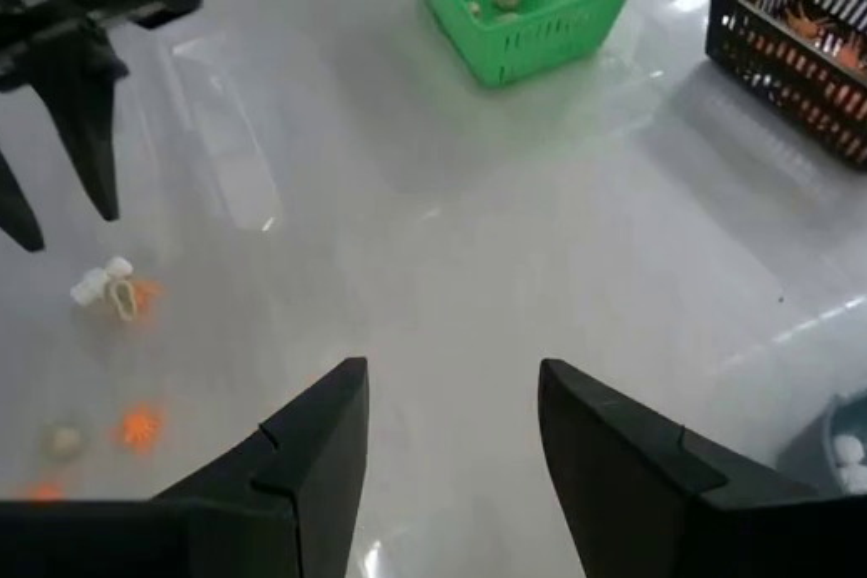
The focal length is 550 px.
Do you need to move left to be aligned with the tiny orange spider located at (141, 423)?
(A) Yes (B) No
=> (A)
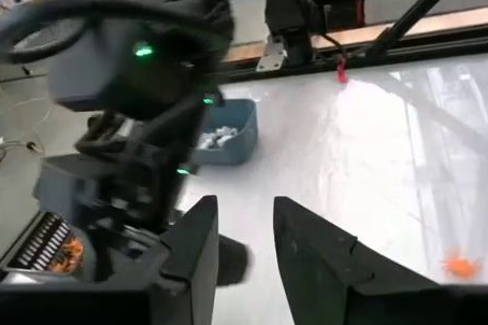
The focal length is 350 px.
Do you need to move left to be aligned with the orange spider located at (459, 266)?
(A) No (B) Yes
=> (A)
